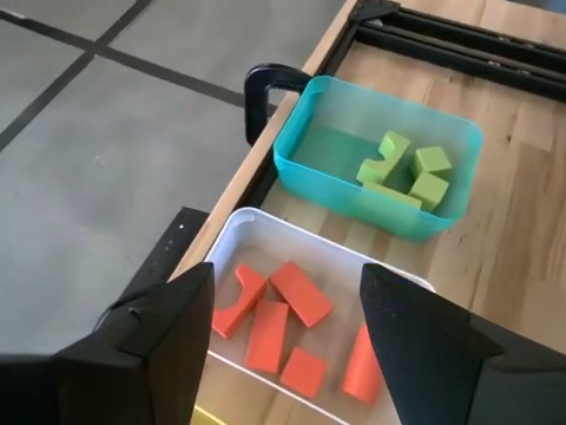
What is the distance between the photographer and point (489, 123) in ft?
1.590

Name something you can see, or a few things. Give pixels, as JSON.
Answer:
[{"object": "clear tray", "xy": [229, 236]}]

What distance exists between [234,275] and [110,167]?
128.7 centimetres

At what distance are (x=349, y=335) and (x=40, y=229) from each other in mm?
1354

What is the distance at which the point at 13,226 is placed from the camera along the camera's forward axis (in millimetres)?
1325

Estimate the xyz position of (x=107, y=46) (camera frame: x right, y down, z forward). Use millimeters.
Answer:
(-864, -815, 1824)

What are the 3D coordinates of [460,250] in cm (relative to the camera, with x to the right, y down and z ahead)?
(18.0, 3.9, 39.9)

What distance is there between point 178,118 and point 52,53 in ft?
2.625

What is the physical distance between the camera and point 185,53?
180.5cm

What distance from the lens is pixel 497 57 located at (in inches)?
20.73

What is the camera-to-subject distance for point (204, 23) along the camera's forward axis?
6.320 feet

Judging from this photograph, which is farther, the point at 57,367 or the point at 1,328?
the point at 1,328

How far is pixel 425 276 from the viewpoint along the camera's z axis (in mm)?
384

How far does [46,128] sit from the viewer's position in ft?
5.100

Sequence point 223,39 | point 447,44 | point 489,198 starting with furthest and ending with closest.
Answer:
point 223,39 > point 447,44 > point 489,198

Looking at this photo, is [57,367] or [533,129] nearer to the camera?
[57,367]

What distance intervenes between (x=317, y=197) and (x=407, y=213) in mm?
93

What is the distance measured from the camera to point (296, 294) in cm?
35.3
